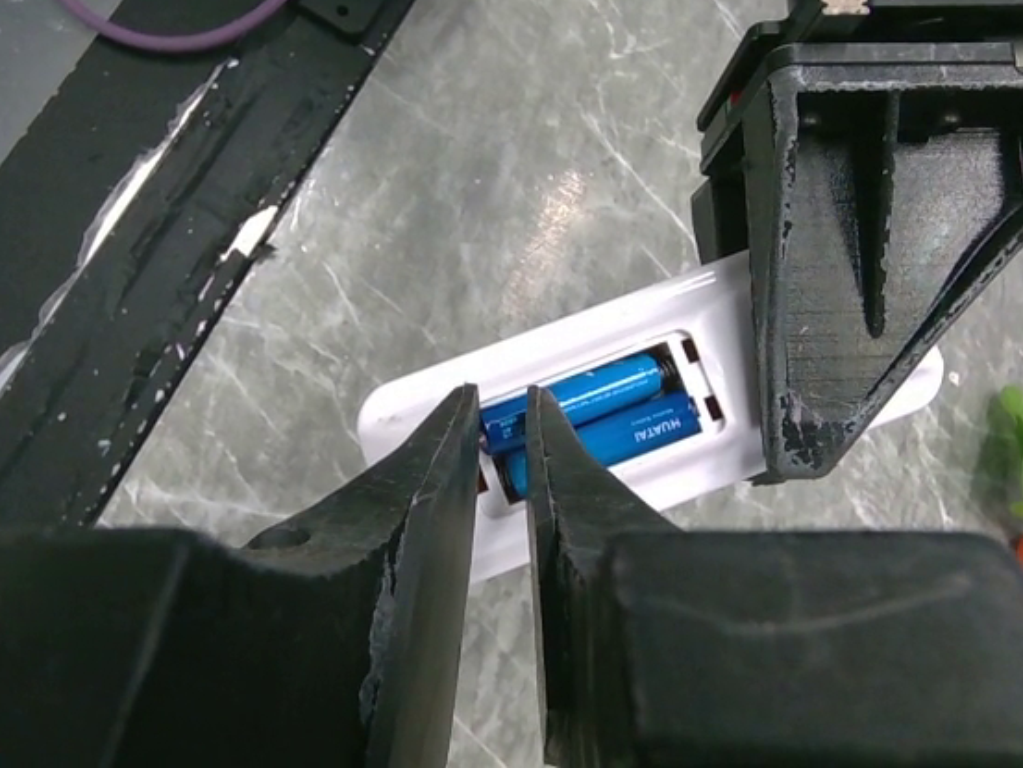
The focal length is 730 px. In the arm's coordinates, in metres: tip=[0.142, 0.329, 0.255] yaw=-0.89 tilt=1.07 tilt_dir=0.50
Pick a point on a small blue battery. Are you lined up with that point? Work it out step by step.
Small blue battery: at (657, 424)
Going straight down, the gripper lands at: (492, 411)
Error right in the picture ≈ 0.034 m
Error up in the picture ≈ -0.002 m
Picture right, in the arm's axes = (cos(yaw), sin(yaw)) = (cos(-0.89), sin(-0.89)) = (0.629, -0.777)
Picture up, in the arm's axes = (-sin(yaw), cos(yaw)) = (0.777, 0.629)
Move = error right × picture right + error up × picture up = 0.034 × (0.629, -0.777) + (-0.002) × (0.777, 0.629) = (0.020, -0.028) m
Target = tip + move = (0.142, 0.329) + (0.020, -0.028) = (0.162, 0.301) m
Length of the move = √(0.020² + (-0.028)²) = 0.034 m
Lined up (within 0.02 m)? 0.034 ≥ 0.02, so no
